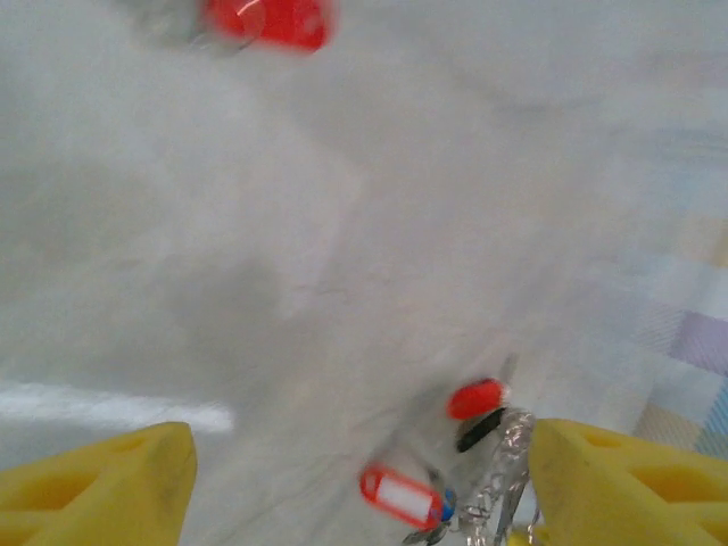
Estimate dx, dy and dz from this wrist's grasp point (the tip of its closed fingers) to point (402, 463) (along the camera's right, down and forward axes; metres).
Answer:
(0.028, 0.086, 0.193)

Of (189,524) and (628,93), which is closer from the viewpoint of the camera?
(189,524)

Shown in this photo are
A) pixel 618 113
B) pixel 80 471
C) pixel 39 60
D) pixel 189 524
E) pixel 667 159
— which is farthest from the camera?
pixel 667 159

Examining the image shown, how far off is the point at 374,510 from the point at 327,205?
20.3 cm

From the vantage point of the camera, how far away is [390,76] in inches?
7.48

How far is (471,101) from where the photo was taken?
229mm

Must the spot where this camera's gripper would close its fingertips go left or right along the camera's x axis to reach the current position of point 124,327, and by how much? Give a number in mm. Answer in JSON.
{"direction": "left", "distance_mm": 78}

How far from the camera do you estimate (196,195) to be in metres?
0.151

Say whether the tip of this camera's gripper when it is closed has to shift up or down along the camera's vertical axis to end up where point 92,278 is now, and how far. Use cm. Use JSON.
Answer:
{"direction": "up", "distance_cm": 3.4}

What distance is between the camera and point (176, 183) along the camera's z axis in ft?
0.478

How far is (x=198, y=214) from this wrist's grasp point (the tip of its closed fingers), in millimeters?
99

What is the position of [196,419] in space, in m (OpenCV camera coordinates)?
(-0.064, 0.057, 0.176)

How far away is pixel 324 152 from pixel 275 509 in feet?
0.569

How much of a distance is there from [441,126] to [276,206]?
0.323 feet

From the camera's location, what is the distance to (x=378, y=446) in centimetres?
26.3

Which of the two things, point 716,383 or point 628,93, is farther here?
point 716,383

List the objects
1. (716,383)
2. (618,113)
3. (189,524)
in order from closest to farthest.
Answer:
(189,524)
(618,113)
(716,383)

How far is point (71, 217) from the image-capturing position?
0.423ft

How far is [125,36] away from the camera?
12.5 cm

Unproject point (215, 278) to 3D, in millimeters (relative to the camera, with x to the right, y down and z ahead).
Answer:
(-52, 1, 164)

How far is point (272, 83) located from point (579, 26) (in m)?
0.221

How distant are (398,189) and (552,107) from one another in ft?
0.457

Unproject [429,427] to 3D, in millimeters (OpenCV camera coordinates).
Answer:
(47, 101, 295)

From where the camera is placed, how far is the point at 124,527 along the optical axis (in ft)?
0.221

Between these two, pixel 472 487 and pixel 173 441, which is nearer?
pixel 173 441

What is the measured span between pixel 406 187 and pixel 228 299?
0.100 meters

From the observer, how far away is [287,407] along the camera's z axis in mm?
207
